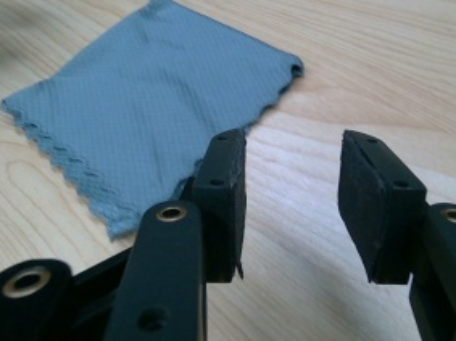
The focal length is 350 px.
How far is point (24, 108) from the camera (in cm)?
18.9
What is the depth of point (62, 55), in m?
0.227
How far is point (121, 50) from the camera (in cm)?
21.3
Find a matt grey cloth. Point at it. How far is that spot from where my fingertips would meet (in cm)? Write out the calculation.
Where the fingertips would meet: pixel (293, 168), depth ~ 11.2 cm
Matt grey cloth: pixel (174, 79), depth ~ 19.6 cm
Forward = object depth - fingertip depth = 19.6 - 11.2 = 8.4 cm
Right of the fingertips ~ -5.9 cm
Down from the fingertips ~ -4.5 cm
Straight-line distance = sqrt(forward**2 + right**2 + down**2) = sqrt(8.4**2 + (-5.9)**2 + (-4.5)**2) = 11.2 cm
